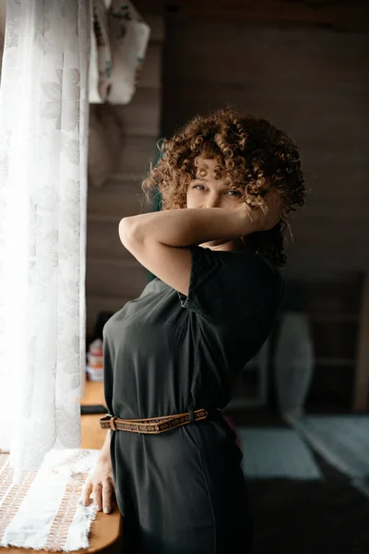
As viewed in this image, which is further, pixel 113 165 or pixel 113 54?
pixel 113 165

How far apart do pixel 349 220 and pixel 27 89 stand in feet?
9.10

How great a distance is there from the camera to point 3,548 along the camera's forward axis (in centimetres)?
79

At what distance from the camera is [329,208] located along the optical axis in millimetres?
3232

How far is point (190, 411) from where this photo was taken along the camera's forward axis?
909mm

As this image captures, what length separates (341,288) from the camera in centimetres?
354

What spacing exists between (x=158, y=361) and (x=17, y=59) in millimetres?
573

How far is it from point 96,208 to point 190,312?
4.96 ft

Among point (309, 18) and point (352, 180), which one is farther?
point (352, 180)

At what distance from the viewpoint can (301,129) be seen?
294cm

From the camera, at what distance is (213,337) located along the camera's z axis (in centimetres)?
90

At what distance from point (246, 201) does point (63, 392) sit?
47 centimetres

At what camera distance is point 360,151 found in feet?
9.95

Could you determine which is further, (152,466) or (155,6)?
(155,6)

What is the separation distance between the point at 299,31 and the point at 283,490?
7.81ft

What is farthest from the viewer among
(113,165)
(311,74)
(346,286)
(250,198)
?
(346,286)

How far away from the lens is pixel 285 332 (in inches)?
135

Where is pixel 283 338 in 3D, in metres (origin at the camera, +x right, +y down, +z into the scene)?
(0.67, 0.42, 3.43)

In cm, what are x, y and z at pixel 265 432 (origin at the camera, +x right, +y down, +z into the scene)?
(51, 98, 320)

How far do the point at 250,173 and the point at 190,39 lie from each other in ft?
6.58

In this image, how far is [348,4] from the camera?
2498mm

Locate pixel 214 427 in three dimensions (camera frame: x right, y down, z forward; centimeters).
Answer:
(6, 28, 94)

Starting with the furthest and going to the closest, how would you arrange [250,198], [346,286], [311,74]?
1. [346,286]
2. [311,74]
3. [250,198]
